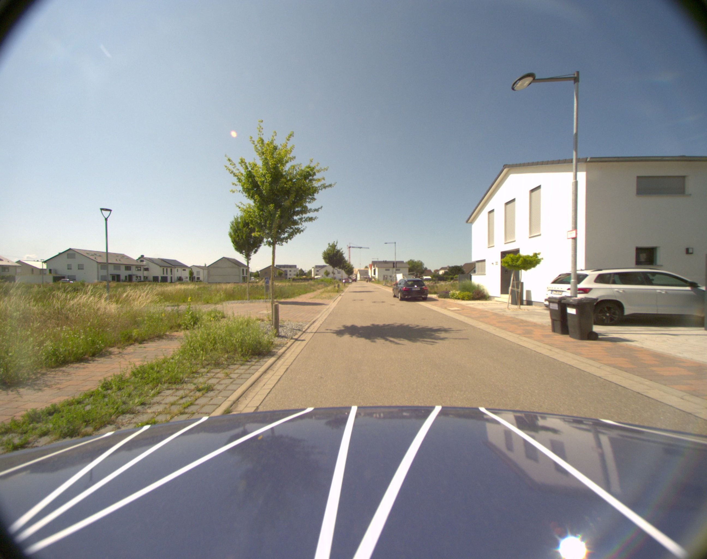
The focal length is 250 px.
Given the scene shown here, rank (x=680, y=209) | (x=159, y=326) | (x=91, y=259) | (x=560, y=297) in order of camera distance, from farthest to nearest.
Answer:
1. (x=91, y=259)
2. (x=680, y=209)
3. (x=560, y=297)
4. (x=159, y=326)

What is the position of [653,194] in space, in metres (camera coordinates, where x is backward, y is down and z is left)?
(-9.17, -3.24, -11.05)

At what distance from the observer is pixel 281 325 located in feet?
28.5

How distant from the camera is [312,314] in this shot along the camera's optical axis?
37.9ft

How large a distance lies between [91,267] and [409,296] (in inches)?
3415

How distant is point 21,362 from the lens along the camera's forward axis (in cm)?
432

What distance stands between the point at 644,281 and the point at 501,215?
8.58m

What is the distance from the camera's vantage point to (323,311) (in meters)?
12.9

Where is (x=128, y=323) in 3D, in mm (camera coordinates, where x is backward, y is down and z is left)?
(-6920, 1151, 6315)

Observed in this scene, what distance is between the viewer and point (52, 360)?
4254 mm

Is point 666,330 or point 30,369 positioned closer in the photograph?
point 30,369

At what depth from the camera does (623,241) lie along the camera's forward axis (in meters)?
9.10

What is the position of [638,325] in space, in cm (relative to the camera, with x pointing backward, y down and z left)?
(-759, 132, -866)

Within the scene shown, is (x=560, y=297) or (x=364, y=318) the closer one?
(x=560, y=297)

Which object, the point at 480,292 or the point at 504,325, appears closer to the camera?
the point at 504,325

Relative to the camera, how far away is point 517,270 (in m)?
10.2

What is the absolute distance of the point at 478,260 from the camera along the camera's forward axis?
56.6ft

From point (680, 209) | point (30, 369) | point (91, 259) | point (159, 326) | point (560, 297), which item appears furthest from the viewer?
point (91, 259)

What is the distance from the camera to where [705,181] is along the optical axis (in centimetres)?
906

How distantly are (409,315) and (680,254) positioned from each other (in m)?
10.0

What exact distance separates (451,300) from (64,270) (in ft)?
311

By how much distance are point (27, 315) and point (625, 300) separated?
55.9 feet

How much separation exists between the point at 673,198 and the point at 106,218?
2652 cm
